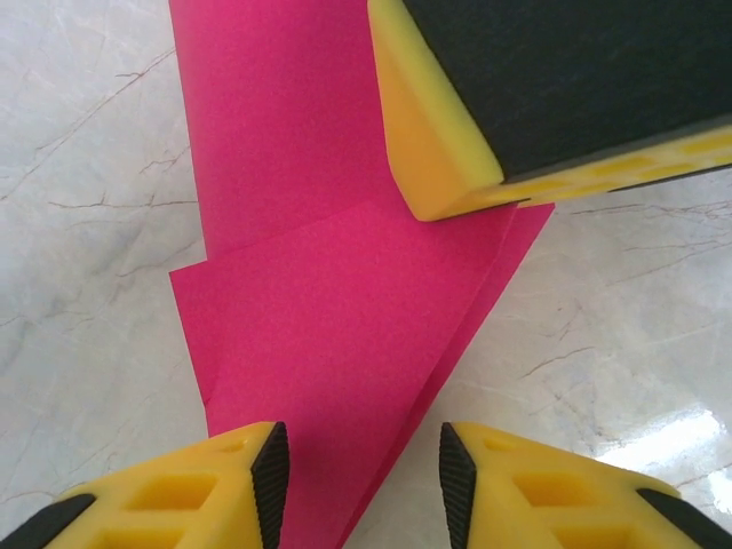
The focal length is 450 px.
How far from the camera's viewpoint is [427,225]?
0.378ft

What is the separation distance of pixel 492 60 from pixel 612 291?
3.32 inches

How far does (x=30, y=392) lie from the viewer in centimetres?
12.3

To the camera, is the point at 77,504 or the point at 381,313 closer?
the point at 77,504

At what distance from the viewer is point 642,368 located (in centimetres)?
10.9

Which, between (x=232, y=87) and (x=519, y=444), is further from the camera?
(x=232, y=87)

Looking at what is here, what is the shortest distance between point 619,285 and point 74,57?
0.167 m

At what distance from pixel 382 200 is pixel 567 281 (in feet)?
0.169

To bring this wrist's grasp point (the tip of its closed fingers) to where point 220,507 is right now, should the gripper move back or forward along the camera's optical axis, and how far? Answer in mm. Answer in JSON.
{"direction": "back", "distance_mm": 32}

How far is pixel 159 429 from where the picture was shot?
0.118 m

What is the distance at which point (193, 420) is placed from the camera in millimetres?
118

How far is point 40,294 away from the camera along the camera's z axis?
0.126 m

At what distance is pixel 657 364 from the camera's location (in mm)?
109

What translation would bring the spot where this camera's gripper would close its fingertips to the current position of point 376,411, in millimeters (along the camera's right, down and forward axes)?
(4, -2, 19)

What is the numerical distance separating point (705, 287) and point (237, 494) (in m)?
0.117

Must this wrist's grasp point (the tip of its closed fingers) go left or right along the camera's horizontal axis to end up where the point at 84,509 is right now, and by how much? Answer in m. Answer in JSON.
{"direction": "left", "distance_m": 0.038}

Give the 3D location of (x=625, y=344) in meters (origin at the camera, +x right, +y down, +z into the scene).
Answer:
(0.066, 0.017, 0.110)

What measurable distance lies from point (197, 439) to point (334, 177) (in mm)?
78

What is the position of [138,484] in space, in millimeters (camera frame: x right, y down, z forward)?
(-33, 31, 66)

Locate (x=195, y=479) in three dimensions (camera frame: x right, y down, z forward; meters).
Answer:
(-0.026, 0.032, 0.071)

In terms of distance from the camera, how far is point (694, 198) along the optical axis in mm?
113

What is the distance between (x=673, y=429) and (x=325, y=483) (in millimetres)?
85

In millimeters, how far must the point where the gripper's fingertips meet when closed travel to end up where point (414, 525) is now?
34

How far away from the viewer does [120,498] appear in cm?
6.3

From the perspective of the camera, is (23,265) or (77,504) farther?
(23,265)
